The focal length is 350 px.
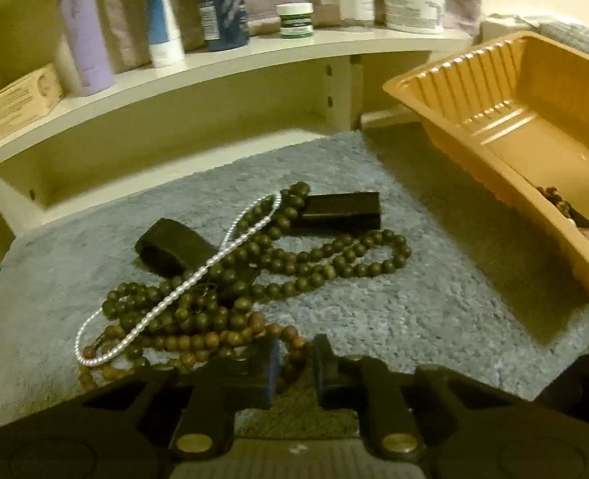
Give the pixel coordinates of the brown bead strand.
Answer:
[213, 338]

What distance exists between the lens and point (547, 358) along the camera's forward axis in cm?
13.8

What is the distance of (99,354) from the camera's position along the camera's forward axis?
0.523ft

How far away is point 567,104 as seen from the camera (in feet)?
0.819

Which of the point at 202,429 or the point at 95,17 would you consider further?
the point at 95,17

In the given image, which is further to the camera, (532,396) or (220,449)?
(532,396)

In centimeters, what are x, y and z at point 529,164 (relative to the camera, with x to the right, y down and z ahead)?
(19.4, -6.5, 24.0)

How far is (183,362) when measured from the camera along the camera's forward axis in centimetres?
15.5

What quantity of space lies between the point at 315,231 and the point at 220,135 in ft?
0.616

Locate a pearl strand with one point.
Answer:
(190, 281)

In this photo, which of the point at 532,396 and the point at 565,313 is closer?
the point at 532,396

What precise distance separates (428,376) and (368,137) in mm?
257

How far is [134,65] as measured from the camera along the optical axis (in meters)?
0.266

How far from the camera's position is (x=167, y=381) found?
77 millimetres

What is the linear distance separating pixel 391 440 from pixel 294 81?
35.7cm

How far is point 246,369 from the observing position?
3.55 inches

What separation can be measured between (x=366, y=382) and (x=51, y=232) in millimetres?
289

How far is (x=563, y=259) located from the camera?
6.87 inches

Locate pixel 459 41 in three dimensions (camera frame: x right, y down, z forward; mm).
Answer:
(157, -194, 272)
